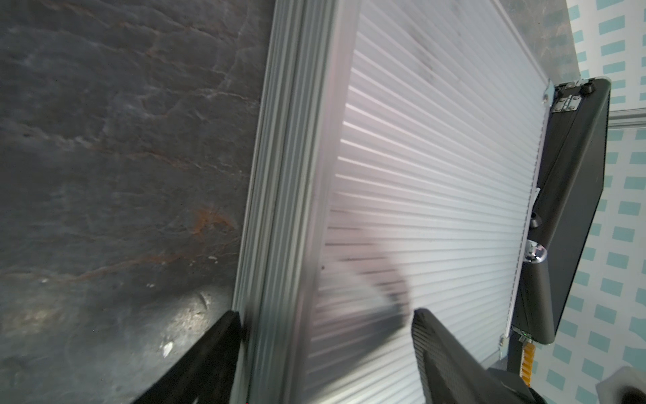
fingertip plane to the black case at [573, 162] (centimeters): 18
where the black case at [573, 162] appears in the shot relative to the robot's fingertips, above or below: above
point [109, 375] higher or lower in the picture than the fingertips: lower
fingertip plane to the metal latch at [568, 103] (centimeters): 26
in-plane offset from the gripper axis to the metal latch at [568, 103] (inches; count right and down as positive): (13, -2)
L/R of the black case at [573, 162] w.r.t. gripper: right
